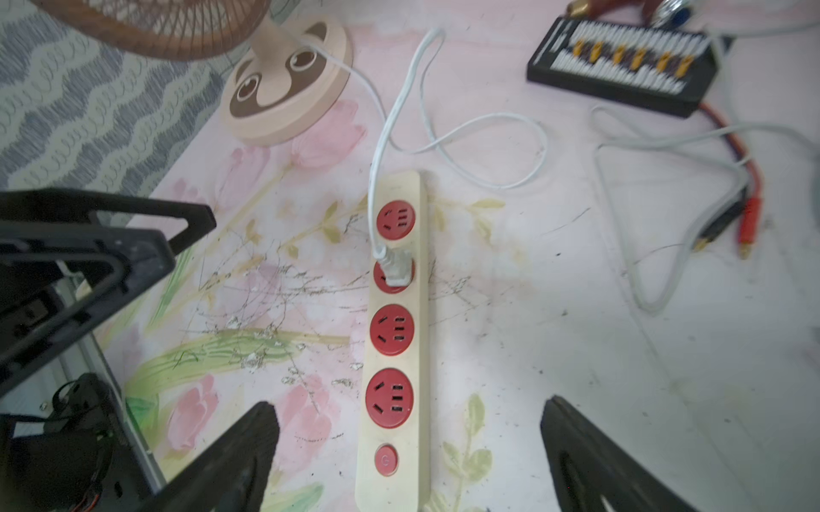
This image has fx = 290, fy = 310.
- I need the approach-axis distance from the fingertips to the white plug located at (395,270).
- Still 125 mm.
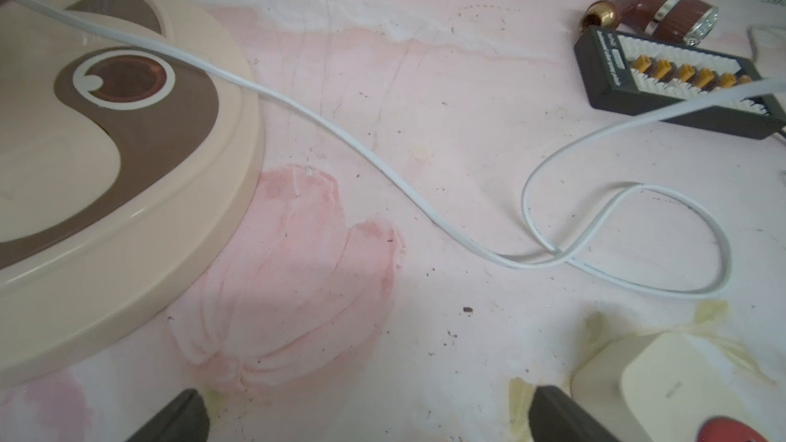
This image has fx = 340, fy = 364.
- I need the approach-axis distance from the fingertips to the black board located at (665,73).
- Still 209 mm.
